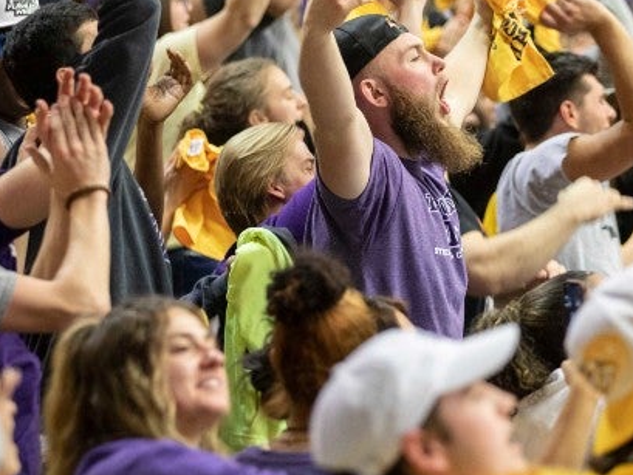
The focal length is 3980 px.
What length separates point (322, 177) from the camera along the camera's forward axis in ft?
28.9

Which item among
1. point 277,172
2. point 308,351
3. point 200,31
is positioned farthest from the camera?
point 200,31

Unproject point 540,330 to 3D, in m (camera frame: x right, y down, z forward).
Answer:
(0.48, 0.20, 8.48)

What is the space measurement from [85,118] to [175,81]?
2.96 meters

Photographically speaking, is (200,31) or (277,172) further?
(200,31)

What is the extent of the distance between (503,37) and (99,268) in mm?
3727

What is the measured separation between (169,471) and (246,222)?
3.89m

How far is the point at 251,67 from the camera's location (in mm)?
11099

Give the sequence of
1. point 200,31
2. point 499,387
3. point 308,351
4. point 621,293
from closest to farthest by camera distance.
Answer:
1. point 621,293
2. point 308,351
3. point 499,387
4. point 200,31

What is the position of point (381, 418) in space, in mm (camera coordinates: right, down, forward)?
(87, 243, 5359)

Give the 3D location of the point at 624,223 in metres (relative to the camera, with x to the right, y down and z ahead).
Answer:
(0.99, -0.04, 12.75)

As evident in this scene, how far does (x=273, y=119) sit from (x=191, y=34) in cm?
99

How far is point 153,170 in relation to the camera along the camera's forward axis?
34.1ft

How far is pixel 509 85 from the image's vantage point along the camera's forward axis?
10.7 meters

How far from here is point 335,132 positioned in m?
8.54

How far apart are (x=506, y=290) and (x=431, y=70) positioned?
57cm

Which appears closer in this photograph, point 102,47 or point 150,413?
point 150,413

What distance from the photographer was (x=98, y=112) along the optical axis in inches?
290

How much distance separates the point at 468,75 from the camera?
1075cm

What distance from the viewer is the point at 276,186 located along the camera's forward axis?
9.97 m

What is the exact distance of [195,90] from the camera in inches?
478

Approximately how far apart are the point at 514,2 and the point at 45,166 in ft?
12.1

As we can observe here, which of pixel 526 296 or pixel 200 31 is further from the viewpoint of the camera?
pixel 200 31
